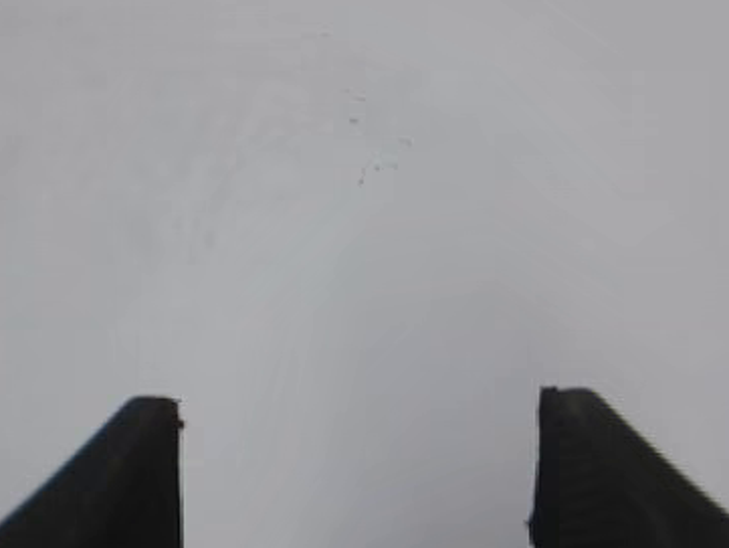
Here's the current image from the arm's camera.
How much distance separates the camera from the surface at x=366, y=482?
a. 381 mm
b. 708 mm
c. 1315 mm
a
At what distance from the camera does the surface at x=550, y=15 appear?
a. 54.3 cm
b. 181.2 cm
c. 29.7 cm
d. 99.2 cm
a
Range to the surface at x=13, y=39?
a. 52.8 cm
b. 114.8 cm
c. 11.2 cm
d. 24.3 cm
a
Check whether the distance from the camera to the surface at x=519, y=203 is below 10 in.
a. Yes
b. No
b
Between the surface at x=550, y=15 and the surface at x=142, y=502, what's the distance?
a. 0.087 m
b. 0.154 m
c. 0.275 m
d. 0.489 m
d
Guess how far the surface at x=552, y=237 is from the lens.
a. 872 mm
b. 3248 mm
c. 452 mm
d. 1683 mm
c
